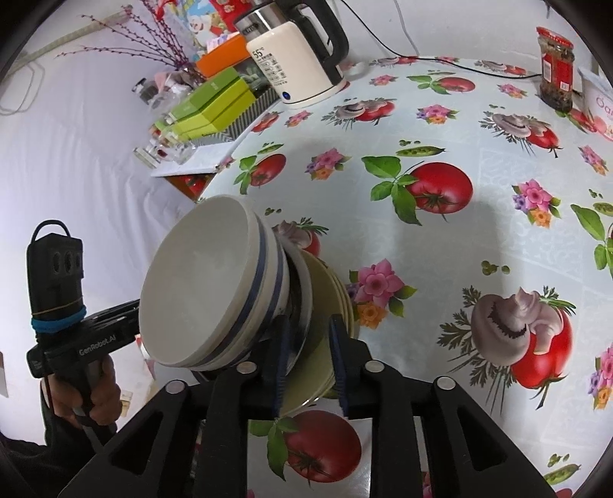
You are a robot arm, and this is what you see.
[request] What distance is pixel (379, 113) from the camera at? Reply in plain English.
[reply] In this image, the depth of pixel (379, 113) is roughly 0.278 m.
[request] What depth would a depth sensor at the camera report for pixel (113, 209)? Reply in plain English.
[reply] Along the camera's viewing axis, pixel (113, 209) is 0.803 m out.
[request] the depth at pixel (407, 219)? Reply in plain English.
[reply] The camera is separated from pixel (407, 219) by 0.193 m.
